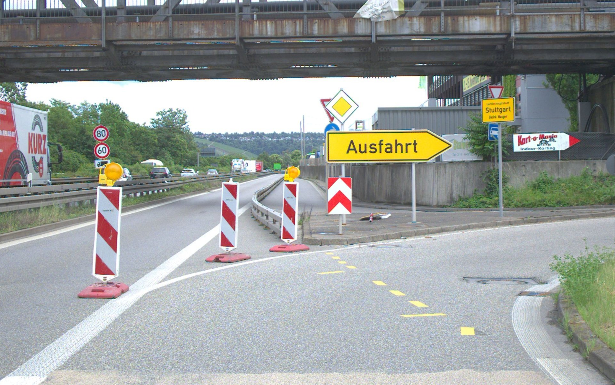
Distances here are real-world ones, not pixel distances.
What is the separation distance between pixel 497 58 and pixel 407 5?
4586 mm

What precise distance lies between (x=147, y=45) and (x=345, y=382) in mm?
35851

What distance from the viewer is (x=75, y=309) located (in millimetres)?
11786

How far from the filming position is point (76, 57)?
1715 inches

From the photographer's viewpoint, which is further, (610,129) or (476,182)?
(610,129)

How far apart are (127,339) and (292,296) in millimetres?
3555

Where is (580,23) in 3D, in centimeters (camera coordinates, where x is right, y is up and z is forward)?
(980, 602, 3954)

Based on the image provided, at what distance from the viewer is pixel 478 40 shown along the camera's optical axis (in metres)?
41.4

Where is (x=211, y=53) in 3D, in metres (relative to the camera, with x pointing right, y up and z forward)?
(-3.95, 5.65, 45.24)

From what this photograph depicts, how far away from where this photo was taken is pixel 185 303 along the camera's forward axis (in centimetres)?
1241

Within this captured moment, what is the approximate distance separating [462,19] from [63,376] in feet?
110

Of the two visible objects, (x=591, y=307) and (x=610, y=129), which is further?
(x=610, y=129)

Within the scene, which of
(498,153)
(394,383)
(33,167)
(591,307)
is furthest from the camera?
(498,153)

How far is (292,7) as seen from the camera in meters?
45.6

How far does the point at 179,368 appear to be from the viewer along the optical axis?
335 inches

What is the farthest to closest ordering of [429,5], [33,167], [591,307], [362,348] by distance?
[429,5] > [33,167] > [591,307] > [362,348]

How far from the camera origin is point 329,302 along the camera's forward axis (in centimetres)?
1270

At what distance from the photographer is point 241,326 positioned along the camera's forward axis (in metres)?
10.7

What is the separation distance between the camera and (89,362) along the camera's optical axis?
8653mm

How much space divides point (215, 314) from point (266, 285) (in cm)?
290

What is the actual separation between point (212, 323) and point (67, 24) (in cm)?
3222

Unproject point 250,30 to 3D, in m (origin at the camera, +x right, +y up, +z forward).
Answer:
(-2.11, 5.92, 40.55)

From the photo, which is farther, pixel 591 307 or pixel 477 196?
pixel 477 196
